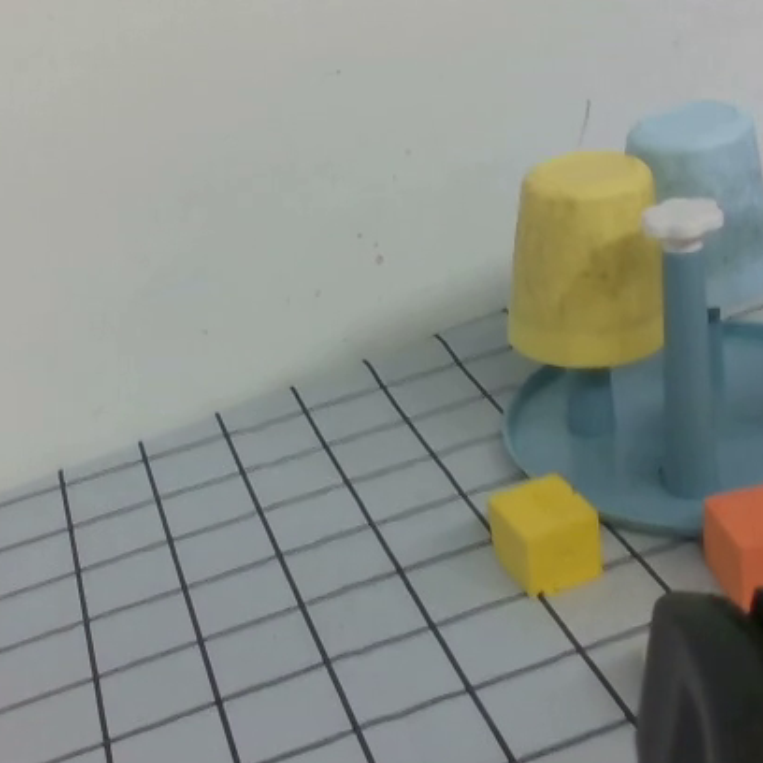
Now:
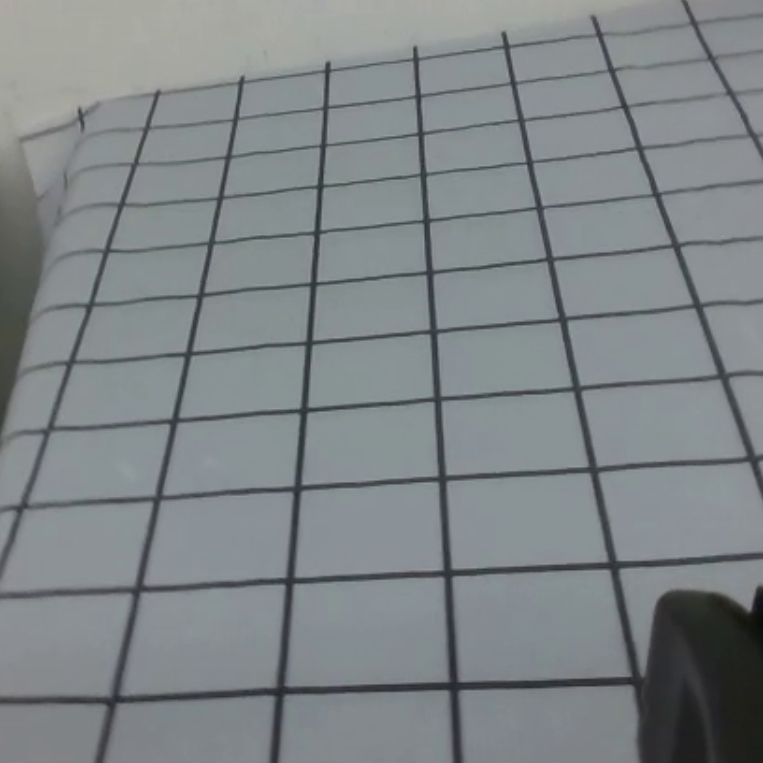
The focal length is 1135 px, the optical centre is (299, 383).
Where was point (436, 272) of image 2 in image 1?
[112, 740]
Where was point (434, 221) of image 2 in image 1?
[104, 676]
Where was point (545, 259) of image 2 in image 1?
[213, 702]
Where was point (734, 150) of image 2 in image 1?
[357, 545]
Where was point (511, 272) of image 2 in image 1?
[184, 724]
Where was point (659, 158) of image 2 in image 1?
[297, 563]
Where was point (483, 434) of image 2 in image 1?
out of view
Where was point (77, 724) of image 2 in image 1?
out of view
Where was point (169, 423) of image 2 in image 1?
out of view
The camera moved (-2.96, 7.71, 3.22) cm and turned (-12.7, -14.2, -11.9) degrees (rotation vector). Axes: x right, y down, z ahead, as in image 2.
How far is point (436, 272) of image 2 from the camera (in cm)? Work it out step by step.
Match in image 1: (112, 740)
Lens distortion: small
Without the rotation = (112, 740) rotated by (12.7, 14.2, 11.9) degrees = (356, 460)
Shift in y = 460 - 272 = 188 px
Pixels from centre = 460 - 383 = 77 px
Depth = (focal length · move down - pixels from centre · move ahead) / shift = (1135 · 7.71 - 77 · 3.22) / 188 = (8750.85 - 247.94) / 188 = 8502.91 / 188 = 45.2 cm
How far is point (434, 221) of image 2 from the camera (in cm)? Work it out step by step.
Match in image 1: (104, 676)
Lens distortion: small
Without the rotation = (104, 676) rotated by (12.7, 14.2, 11.9) degrees = (360, 401)
Shift in y = 401 - 221 = 180 px
Pixels from centre = 401 - 383 = 18 px
Depth = (focal length · move down - pixels from centre · move ahead) / shift = (1135 · 7.71 - 18 · 3.22) / 180 = (8750.85 - 57.96) / 180 = 8692.89 / 180 = 48.3 cm
